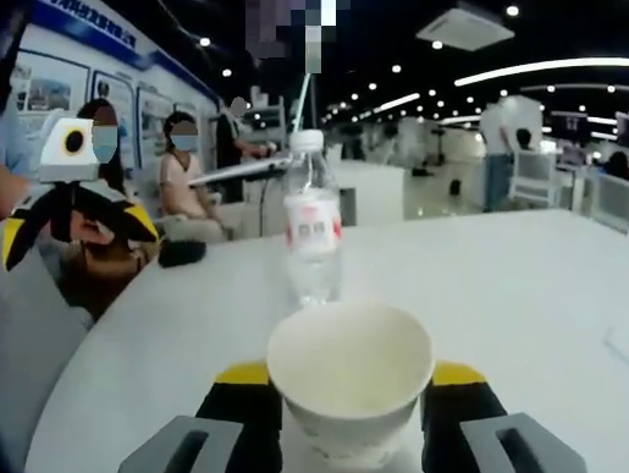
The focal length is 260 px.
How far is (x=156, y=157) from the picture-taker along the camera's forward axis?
2.447 meters

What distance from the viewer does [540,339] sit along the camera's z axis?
0.509ft

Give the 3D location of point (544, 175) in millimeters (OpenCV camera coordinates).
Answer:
(2100, -618, 1660)

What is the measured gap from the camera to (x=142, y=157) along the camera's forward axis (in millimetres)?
2120

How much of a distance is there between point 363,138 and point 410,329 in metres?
4.903

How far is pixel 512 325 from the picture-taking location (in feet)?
0.604

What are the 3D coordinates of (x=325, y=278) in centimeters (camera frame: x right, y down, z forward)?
(1.1, 4.2, 26.4)

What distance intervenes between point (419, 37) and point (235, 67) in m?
2.944

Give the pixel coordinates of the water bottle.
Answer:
(312, 218)

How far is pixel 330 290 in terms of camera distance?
27.1 centimetres

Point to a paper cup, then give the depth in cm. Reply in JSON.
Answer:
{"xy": [349, 377], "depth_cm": 9.3}

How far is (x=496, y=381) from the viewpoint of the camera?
133mm

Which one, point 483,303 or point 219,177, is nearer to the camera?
point 483,303

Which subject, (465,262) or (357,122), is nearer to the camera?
(465,262)

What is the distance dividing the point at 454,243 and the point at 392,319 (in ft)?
1.151

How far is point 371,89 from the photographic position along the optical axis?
4.243 meters

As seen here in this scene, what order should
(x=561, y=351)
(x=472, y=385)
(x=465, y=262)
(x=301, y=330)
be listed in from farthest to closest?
(x=465, y=262) → (x=561, y=351) → (x=301, y=330) → (x=472, y=385)

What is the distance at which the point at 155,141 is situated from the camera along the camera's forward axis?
7.823ft

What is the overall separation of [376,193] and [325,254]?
1.723 meters

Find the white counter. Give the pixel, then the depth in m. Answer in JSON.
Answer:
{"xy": [539, 279], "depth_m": 0.246}
